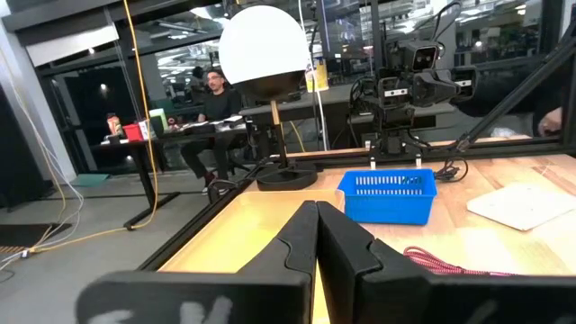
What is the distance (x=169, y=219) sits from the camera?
277.9 cm

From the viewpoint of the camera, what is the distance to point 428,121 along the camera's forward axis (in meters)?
1.015

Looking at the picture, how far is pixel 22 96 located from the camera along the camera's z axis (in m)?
3.867

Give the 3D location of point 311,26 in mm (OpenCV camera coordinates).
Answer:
(73, -479, 1002)

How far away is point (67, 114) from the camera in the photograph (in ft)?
14.003

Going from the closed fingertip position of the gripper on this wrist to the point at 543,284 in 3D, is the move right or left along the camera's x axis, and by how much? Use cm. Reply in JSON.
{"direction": "right", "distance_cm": 2.0}

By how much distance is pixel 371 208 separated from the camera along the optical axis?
465 mm

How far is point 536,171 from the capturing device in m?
0.567

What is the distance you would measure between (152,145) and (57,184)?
275.6 cm

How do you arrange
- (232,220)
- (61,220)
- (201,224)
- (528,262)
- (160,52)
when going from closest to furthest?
(528,262)
(232,220)
(201,224)
(61,220)
(160,52)

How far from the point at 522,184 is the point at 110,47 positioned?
465.4cm

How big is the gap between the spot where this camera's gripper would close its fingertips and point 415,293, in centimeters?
6.9

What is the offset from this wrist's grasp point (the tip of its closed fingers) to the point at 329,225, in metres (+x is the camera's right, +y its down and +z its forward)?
(0.001, -0.002, -0.025)

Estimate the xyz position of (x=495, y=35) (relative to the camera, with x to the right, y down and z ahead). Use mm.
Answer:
(2294, -1452, 3227)

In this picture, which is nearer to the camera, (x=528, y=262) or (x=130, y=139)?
(x=528, y=262)

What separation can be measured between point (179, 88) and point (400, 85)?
3853 mm

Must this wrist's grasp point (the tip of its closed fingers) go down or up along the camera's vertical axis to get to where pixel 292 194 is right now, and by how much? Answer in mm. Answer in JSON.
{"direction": "down", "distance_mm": 31}

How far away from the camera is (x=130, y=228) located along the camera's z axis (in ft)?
8.875

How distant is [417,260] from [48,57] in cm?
511.7

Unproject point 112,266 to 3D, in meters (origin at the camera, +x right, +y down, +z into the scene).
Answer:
(-1.301, 0.745, 2.111)

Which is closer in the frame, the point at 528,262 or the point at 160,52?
the point at 528,262

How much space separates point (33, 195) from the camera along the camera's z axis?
399.1cm

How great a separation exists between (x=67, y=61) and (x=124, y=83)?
84.9 centimetres

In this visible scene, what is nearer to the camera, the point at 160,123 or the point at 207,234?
the point at 207,234

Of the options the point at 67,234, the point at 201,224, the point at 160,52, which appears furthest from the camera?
the point at 160,52

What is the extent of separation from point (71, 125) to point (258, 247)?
508.0cm

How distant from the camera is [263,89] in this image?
0.634 meters
